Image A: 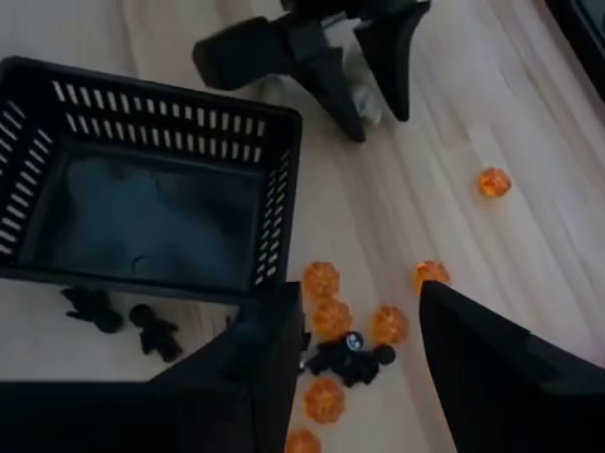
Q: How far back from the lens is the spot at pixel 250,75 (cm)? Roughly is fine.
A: 22
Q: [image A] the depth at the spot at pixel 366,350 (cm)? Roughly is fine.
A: 24
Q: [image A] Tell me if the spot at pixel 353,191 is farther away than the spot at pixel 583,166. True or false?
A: false
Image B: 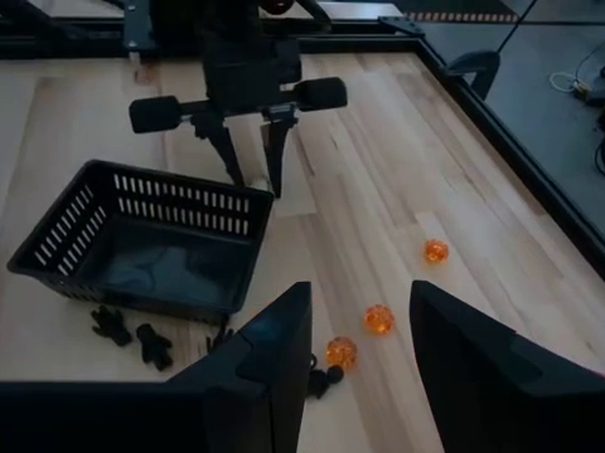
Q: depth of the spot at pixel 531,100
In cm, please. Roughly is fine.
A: 224
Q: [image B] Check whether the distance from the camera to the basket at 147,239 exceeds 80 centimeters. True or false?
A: false
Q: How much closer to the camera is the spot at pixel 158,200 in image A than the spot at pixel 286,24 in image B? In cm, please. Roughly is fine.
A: 37
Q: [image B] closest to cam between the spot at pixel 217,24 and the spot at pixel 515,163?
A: spot at pixel 217,24
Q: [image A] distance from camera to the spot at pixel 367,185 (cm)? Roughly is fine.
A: 28
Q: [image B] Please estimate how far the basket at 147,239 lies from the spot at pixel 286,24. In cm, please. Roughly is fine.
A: 43
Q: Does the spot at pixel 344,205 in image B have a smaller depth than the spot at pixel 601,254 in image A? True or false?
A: false
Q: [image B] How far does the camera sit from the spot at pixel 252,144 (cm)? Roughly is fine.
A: 46
